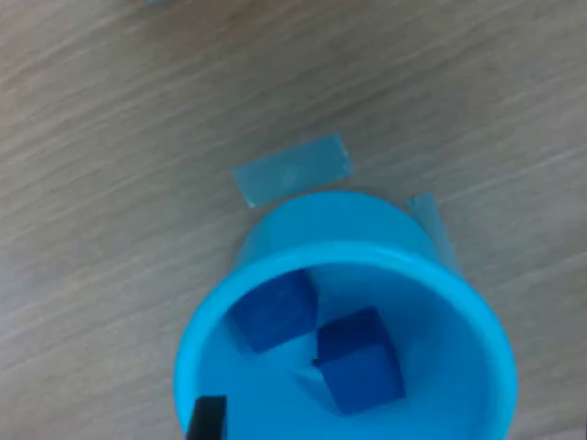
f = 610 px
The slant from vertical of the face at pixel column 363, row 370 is 86 degrees.
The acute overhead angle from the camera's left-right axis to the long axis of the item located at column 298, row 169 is 20 degrees.
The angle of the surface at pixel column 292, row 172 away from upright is 90 degrees.
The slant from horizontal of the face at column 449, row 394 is 87 degrees.
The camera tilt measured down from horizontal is 68 degrees.
